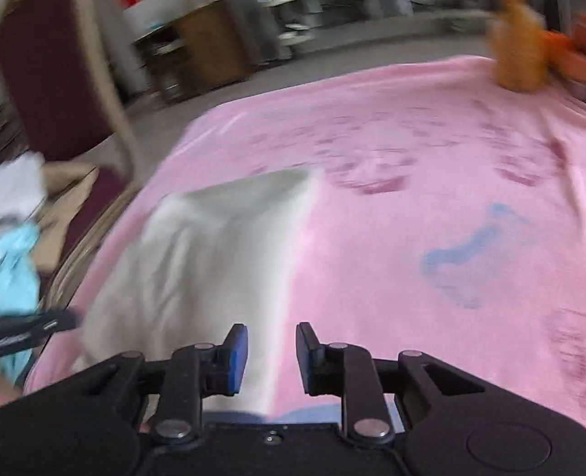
* **sensor-to-point at (391, 132) distance (cm):** 40
* **sensor-to-point at (405, 228) distance (cm):** 27
* **sensor-to-point at (84, 185) distance (cm):** 46
* **sensor-to-point at (40, 232) distance (cm):** 40
* **sensor-to-point at (121, 395) distance (cm):** 6
* **sensor-to-point at (261, 21) distance (cm):** 201
* **the point at (439, 228) depth estimate (cm):** 26
